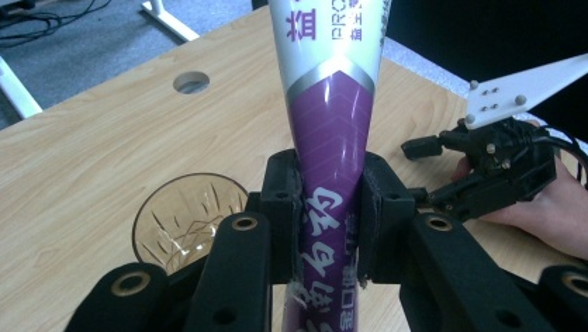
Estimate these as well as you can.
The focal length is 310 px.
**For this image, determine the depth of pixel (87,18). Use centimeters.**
153.5 cm.

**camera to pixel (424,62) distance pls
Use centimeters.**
129.3 cm.

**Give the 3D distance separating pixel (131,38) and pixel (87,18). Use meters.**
0.303 m.

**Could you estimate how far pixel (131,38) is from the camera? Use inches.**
57.5 in.

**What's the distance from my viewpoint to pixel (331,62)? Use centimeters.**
8.1 cm.

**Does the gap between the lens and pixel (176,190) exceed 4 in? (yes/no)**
Yes.

